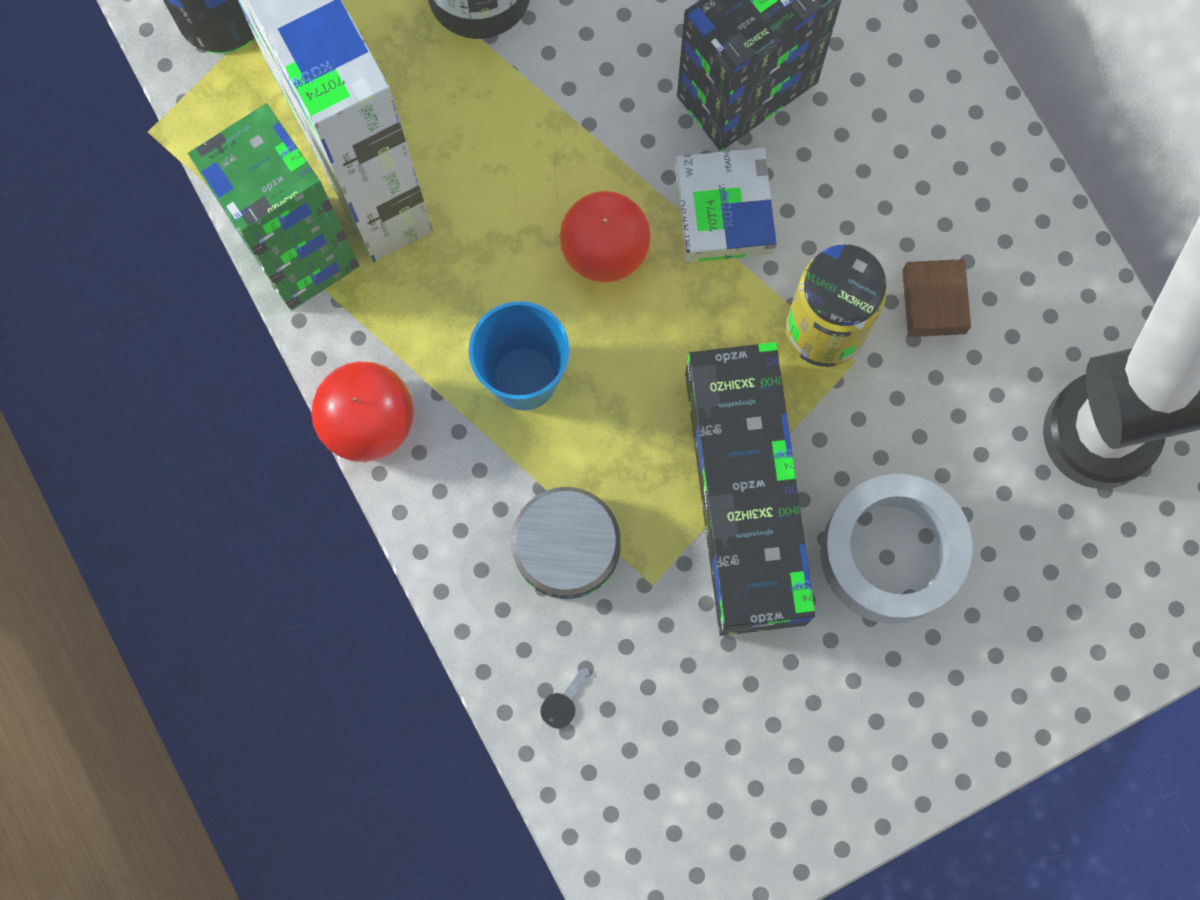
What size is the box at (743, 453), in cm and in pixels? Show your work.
True size ≈ 21.7 cm
Edge pixels: (730, 347), (767, 629)
Size in pixels = √((767 − 730)² + (629 − 347)²) = 284 px
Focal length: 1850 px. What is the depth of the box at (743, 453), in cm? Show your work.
Distance from the camera = focal length × true size ÷ size in pixels = 1850 × 21.7 ÷ 284 = 141.4 cm
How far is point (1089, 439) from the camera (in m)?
1.426
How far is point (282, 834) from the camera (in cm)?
201.2
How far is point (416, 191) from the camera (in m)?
1.412
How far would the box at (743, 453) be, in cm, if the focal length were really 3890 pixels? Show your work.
Distance from the camera = focal length × true size ÷ size in pixels = 3890 × 21.7 ÷ 284 = 297.2 cm
